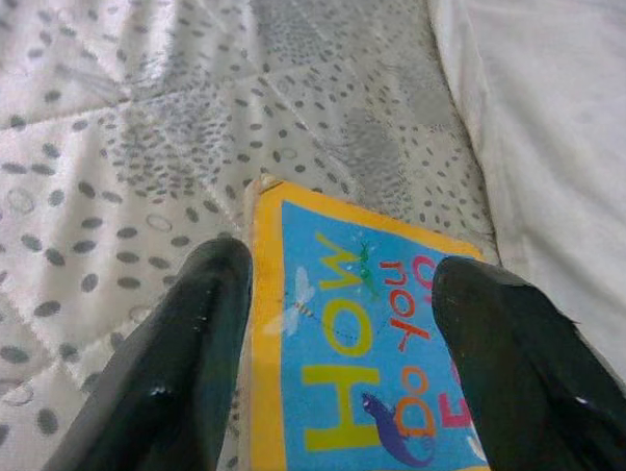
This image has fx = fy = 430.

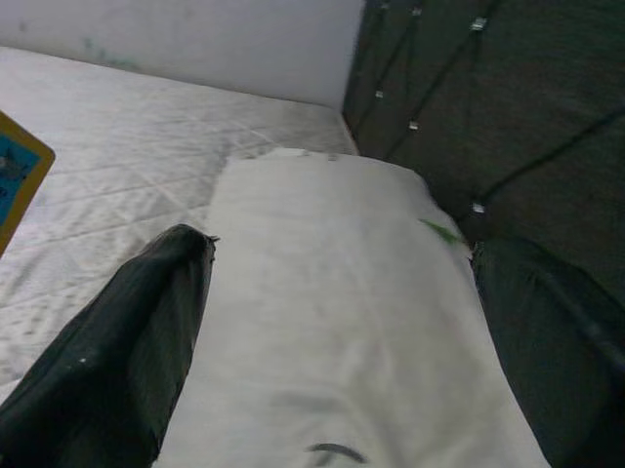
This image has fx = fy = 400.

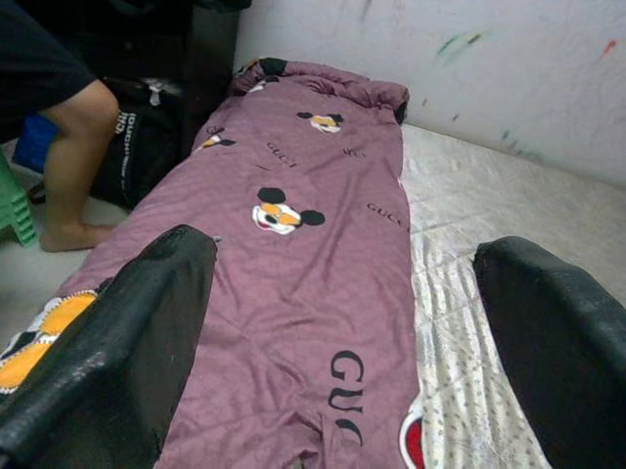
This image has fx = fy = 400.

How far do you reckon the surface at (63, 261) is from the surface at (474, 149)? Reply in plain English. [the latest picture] A straight line from the surface at (63, 261) to the surface at (474, 149) would be 1.310 m long.
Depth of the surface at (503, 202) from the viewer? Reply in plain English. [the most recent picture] Judging by eye, the surface at (503, 202) is 1.083 m from the camera.
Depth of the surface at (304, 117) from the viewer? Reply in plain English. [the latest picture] The surface at (304, 117) has a depth from the camera of 1.132 m.
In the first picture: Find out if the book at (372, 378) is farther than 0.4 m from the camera No.
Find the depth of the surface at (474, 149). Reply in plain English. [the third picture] The distance from the camera to the surface at (474, 149) is 1.367 m.
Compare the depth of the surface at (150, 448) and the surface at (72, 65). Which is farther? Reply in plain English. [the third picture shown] Comparing how far the surface at (150, 448) and the surface at (72, 65) are from the camera, the farther is the surface at (72, 65).
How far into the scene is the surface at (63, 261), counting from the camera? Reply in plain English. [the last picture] From where the picture was taken, the surface at (63, 261) is about 1.085 m away.
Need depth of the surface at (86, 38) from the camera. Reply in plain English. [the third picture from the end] The depth of the surface at (86, 38) is 0.235 m.
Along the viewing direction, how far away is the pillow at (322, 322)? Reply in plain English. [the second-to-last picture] Measured from the camera, the pillow at (322, 322) is 0.302 m away.
